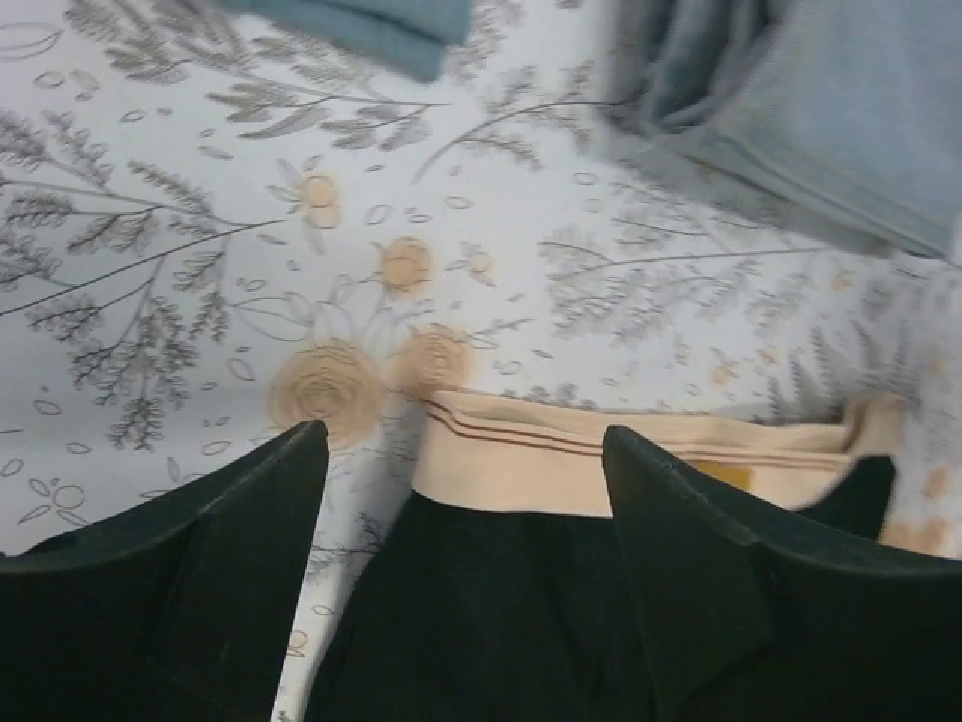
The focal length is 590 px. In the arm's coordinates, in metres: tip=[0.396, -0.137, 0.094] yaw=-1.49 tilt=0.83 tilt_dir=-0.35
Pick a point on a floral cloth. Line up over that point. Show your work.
Floral cloth: pixel (265, 232)
Spot straight below the gripper: (379, 389)
Gap right in the image ≈ -0.038 m
Gap up in the image ≈ 0.055 m
Image right, in the arm's axes = (cos(yaw), sin(yaw)) = (cos(-1.49), sin(-1.49)) = (0.081, -0.997)
Image up, in the arm's axes = (-sin(yaw), cos(yaw)) = (0.997, 0.081)
Move = gap right × image right + gap up × image up = -0.038 × (0.081, -0.997) + 0.055 × (0.997, 0.081) = (0.052, 0.042) m
Goal = tip + move = (0.396, -0.137) + (0.052, 0.042) = (0.448, -0.095) m
Distance to move = √(0.052² + 0.042²) = 0.067 m
Lined up to begin with (within 0.02 m)? 0.067 ≥ 0.02, so no
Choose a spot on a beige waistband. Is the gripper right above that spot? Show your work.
Beige waistband: pixel (496, 455)
Spot straight below the gripper: (379, 389)
Gap right in the image ≈ 0.044 m
Gap up in the image ≈ -0.027 m
Image right, in the arm's axes = (cos(yaw), sin(yaw)) = (cos(-1.49), sin(-1.49)) = (0.081, -0.997)
Image up, in the arm's axes = (-sin(yaw), cos(yaw)) = (0.997, 0.081)
Move = gap right × image right + gap up × image up = 0.044 × (0.081, -0.997) + (-0.027) × (0.997, 0.081) = (-0.023, -0.046) m
Goal = tip + move = (0.396, -0.137) + (-0.023, -0.046) = (0.373, -0.183) m
Distance to move = √((-0.023)² + (-0.046)²) = 0.051 m
Lined up (within 0.02 m)? 0.051 ≥ 0.02, so no
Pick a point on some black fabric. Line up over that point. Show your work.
Black fabric: pixel (486, 615)
Spot straight below the gripper: (379, 389)
Gap right in the image ≈ 0.038 m
Gap up in the image ≈ -0.090 m
Image right, in the arm's axes = (cos(yaw), sin(yaw)) = (cos(-1.49), sin(-1.49)) = (0.081, -0.997)
Image up, in the arm's axes = (-sin(yaw), cos(yaw)) = (0.997, 0.081)
Move = gap right × image right + gap up × image up = 0.038 × (0.081, -0.997) + (-0.090) × (0.997, 0.081) = (-0.087, -0.045) m
Goal = tip + move = (0.396, -0.137) + (-0.087, -0.045) = (0.309, -0.182) m
Distance to move = √((-0.087)² + (-0.045)²) = 0.098 m
Lined up to begin with (within 0.02 m)? 0.098 ≥ 0.02, so no
